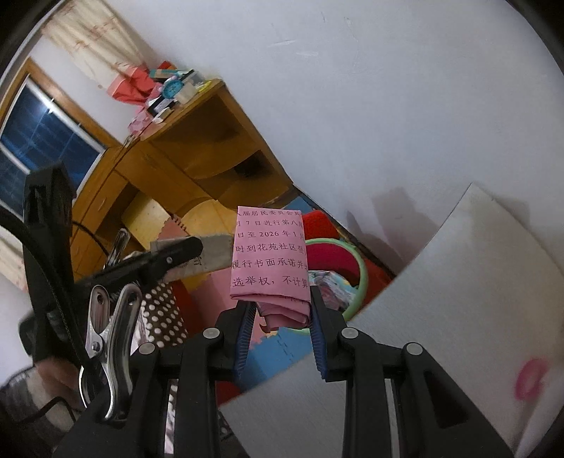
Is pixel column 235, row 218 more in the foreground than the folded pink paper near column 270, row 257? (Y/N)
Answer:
N
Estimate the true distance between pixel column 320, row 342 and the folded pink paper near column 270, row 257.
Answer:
Taking depth into account, pixel column 320, row 342 and the folded pink paper near column 270, row 257 are 0.052 m apart.
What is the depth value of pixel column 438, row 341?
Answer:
The camera depth at pixel column 438, row 341 is 0.130 m.
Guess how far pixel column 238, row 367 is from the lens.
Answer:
The distance from the camera to pixel column 238, row 367 comes out to 0.071 m.
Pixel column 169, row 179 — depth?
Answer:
The distance from the camera to pixel column 169, row 179 is 1.396 m.
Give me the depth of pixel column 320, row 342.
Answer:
The z-distance from the camera to pixel column 320, row 342 is 0.081 m.
